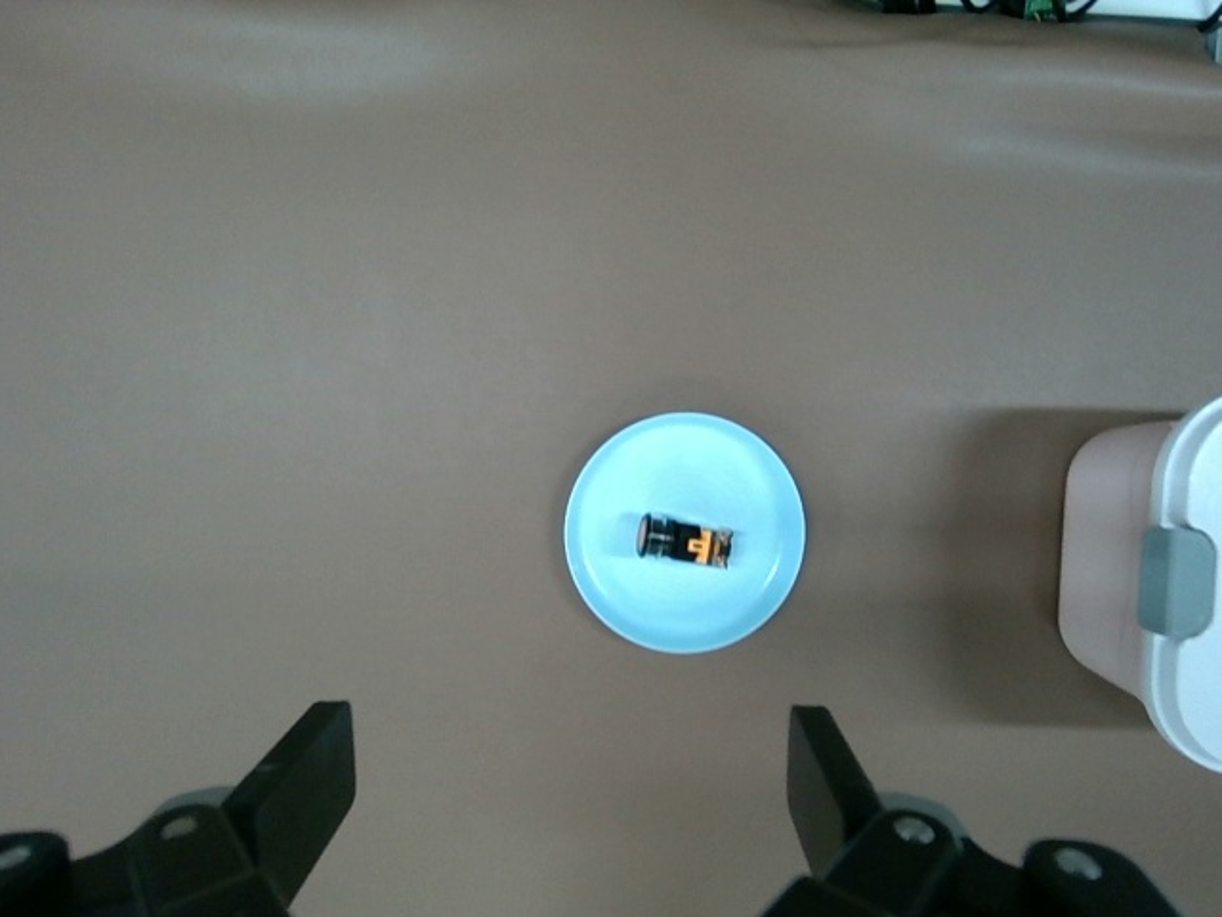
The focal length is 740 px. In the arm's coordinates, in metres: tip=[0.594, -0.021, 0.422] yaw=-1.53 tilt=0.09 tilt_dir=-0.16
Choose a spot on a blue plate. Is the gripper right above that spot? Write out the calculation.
Blue plate: at (697, 469)
Spot straight below the gripper: (596, 543)
Offset right in the image ≈ 0.080 m
Offset up in the image ≈ 0.058 m
Image right, in the arm's axes = (cos(yaw), sin(yaw)) = (cos(-1.53), sin(-1.53)) = (0.041, -0.999)
Image up, in the arm's axes = (-sin(yaw), cos(yaw)) = (0.999, 0.041)
Move = offset right × image right + offset up × image up = 0.080 × (0.041, -0.999) + 0.058 × (0.999, 0.041) = (0.061, -0.078) m
New position = tip + move = (0.594, -0.021) + (0.061, -0.078) = (0.655, -0.099) m
Distance to move = √(0.061² + (-0.078)²) = 0.099 m
Lined up (within 0.02 m)? 0.099 ≥ 0.02, so no
